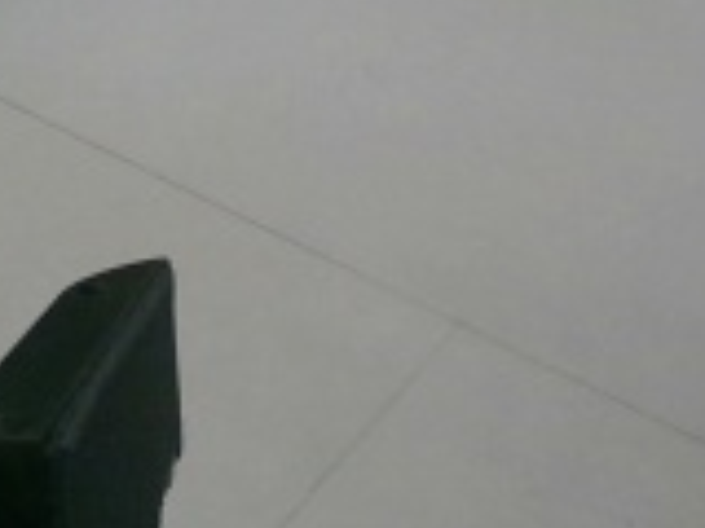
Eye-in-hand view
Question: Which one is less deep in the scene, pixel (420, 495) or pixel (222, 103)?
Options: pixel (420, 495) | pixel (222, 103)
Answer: pixel (420, 495)

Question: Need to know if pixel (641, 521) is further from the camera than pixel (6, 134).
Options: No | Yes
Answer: No

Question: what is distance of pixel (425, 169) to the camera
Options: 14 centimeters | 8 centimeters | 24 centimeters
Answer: 24 centimeters

